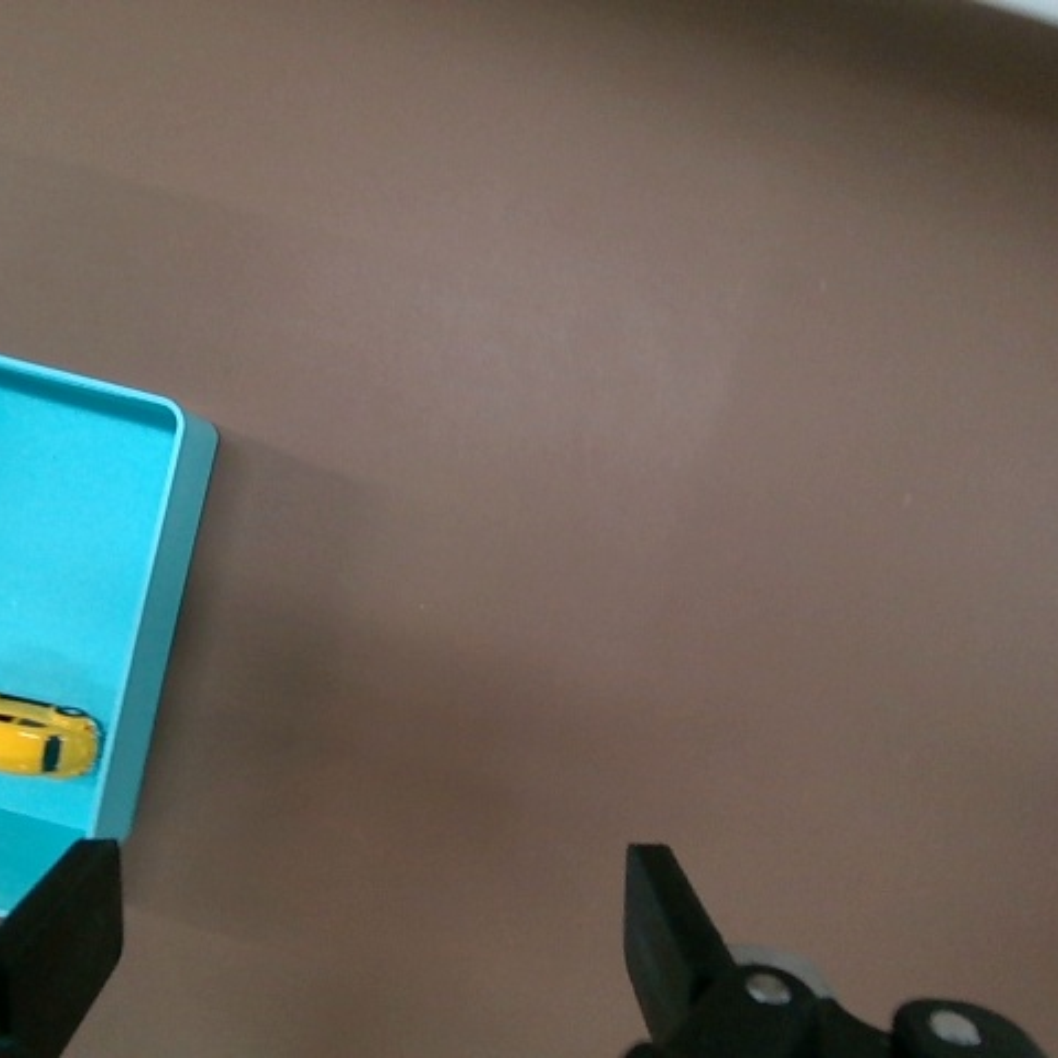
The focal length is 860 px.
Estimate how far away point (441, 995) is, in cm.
59.9
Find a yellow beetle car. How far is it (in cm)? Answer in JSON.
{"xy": [5, 732], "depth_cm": 54.8}
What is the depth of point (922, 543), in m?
0.56
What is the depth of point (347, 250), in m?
0.56
